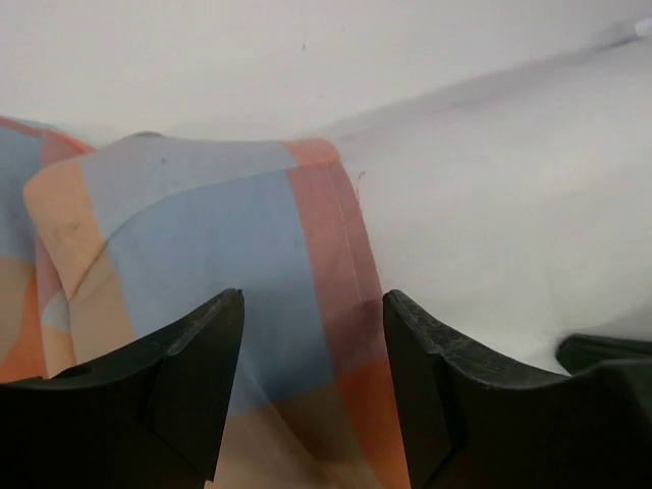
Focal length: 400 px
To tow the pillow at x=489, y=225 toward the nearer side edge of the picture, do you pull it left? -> no
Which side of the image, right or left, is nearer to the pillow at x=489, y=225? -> right
